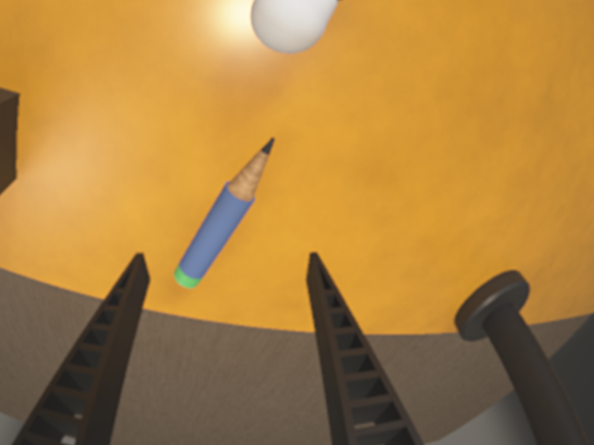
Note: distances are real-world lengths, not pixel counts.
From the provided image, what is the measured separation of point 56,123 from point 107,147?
0.034m

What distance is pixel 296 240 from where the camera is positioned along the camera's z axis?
0.208 m

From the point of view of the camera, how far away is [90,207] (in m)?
0.170

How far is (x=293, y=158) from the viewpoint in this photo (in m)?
0.174

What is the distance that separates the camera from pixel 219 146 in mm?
163

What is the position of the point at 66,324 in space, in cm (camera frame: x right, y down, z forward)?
(-117.1, 58.3, 137.1)

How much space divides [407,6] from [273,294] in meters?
0.202

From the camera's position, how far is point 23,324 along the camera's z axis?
1355mm

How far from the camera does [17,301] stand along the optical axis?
124.3 centimetres

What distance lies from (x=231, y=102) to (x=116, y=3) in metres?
0.076

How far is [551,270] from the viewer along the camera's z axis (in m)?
0.311

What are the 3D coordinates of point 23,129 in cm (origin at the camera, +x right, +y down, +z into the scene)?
(-15.3, -4.9, 13.3)

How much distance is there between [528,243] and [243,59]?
0.978ft

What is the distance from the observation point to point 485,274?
10.86 inches
